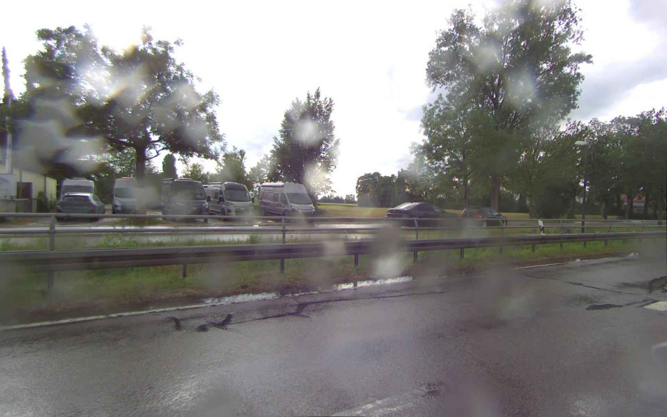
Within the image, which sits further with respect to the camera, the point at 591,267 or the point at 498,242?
the point at 498,242

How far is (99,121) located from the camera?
671 inches

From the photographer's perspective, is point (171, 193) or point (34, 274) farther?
point (171, 193)

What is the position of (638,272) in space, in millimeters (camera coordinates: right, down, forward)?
(7702, 1496, 8708)

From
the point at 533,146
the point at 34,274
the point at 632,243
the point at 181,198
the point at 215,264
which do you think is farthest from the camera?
the point at 533,146

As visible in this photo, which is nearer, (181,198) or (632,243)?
(632,243)

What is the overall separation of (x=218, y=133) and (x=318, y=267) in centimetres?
1262

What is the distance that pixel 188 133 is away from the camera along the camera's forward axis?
1744 centimetres

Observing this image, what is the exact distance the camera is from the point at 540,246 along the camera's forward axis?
43.3 ft

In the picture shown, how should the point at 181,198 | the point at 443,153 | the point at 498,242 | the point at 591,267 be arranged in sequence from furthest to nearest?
the point at 443,153 > the point at 181,198 > the point at 498,242 > the point at 591,267

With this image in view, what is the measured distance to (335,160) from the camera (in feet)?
127

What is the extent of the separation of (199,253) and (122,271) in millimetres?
1917

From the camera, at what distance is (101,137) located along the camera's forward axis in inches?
742

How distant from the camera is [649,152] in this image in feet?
133

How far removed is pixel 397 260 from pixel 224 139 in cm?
1548

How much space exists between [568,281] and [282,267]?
626cm

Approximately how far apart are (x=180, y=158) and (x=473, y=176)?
2881 cm

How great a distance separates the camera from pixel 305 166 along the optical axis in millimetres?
34377

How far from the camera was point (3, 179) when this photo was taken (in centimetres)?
1669

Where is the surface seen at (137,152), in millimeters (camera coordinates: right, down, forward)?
(-10238, -2914, 17627)

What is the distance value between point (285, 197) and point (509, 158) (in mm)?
22408

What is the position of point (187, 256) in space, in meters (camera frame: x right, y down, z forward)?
(-2.69, 0.79, 6.19)

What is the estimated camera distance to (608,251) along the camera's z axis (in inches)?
541
